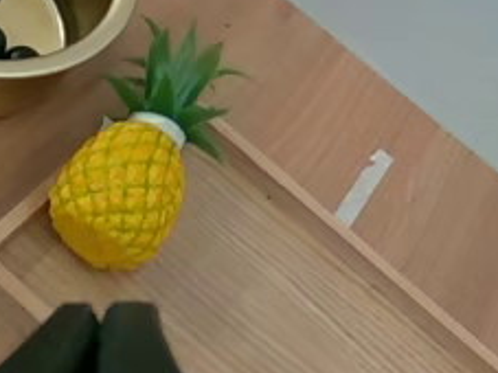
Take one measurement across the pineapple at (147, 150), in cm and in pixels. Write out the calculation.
Actual size ~ 12.0 cm
Opposite edges: (90, 265), (198, 49)
Size in pixels = sqrt((198 - 90)**2 + (265 - 49)**2) = 241 px
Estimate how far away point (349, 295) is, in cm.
45.8
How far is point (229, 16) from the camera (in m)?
0.560
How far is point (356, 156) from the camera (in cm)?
53.2
